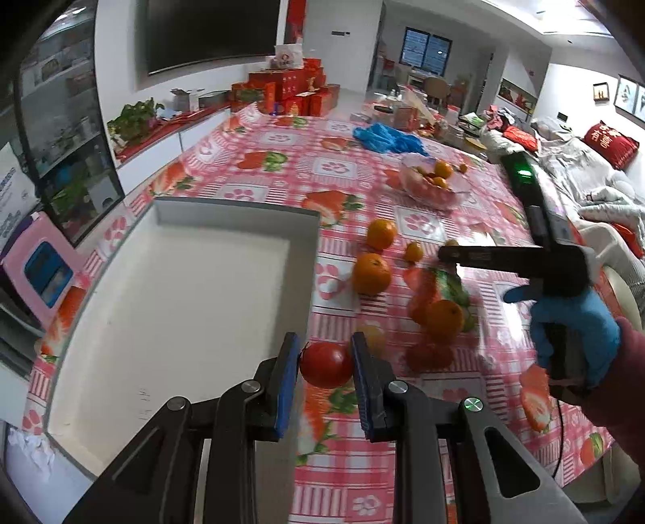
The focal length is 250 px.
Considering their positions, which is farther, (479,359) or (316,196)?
(316,196)

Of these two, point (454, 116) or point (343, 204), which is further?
point (454, 116)

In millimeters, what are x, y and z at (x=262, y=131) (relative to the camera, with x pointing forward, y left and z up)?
(488, 143, 331)

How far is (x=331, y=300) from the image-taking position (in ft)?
0.746

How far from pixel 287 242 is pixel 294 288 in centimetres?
6.0

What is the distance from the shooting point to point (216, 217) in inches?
10.26

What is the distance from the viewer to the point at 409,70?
3687 mm

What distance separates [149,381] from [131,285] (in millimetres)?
109

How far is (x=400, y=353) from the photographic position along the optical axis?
0.200 m

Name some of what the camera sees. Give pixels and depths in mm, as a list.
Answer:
- red tomato (325, 364): 107 mm

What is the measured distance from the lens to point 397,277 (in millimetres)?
254

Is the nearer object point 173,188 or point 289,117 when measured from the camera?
point 173,188

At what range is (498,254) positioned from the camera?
6.23 inches

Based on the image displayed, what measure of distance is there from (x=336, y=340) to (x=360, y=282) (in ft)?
0.183

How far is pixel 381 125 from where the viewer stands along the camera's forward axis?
1.639 ft

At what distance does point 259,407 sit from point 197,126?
1965 mm

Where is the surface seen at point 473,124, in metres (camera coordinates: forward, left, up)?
(1.916, -1.557, 1.591)

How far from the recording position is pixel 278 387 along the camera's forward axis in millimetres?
79
